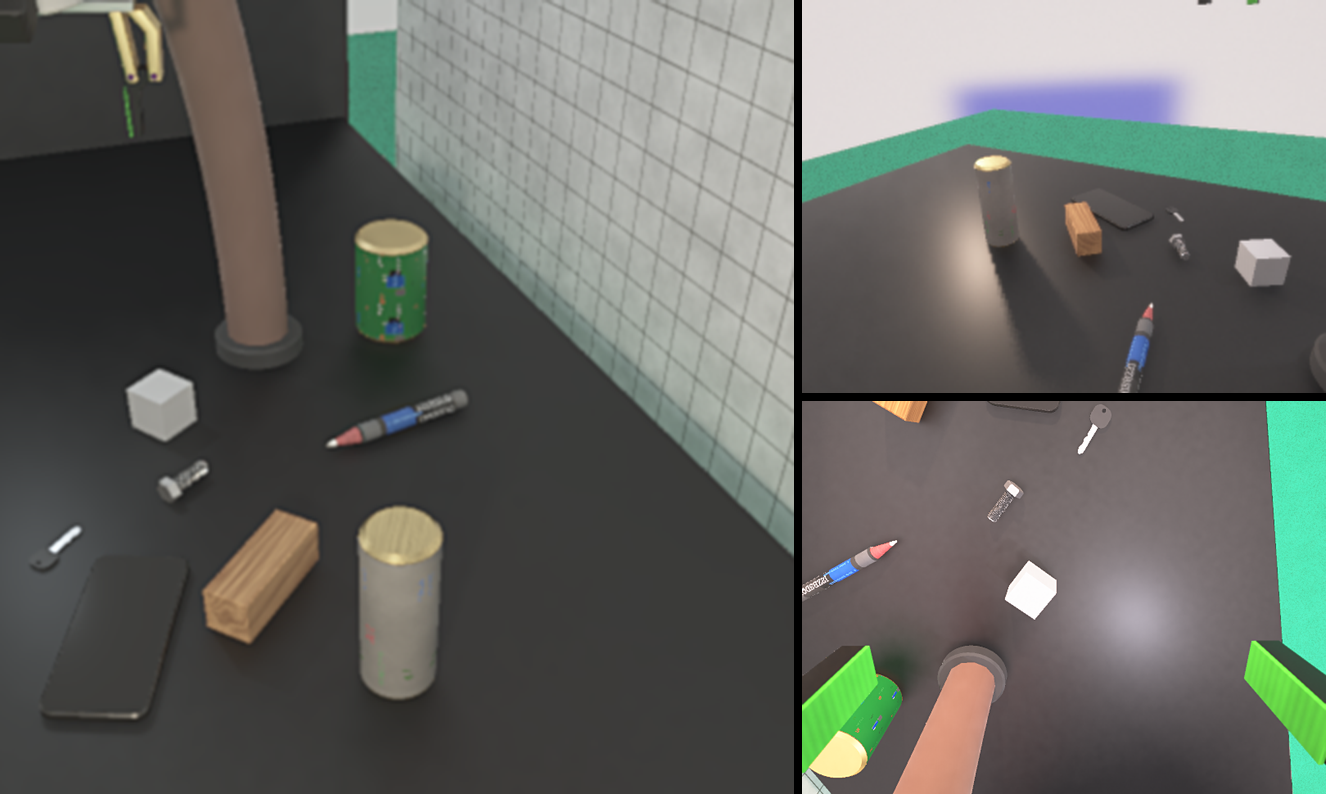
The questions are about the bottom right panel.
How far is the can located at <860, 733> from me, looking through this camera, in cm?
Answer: Estimated at 40.2 cm.
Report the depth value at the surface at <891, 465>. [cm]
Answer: Roughly 37.8 cm.
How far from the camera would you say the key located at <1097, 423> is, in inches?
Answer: Close to 14.3 in.
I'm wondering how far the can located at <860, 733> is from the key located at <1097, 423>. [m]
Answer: I'd say 0.428 m.
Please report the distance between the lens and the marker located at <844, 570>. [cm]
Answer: Close to 40.7 cm.
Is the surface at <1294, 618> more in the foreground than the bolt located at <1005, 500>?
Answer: no
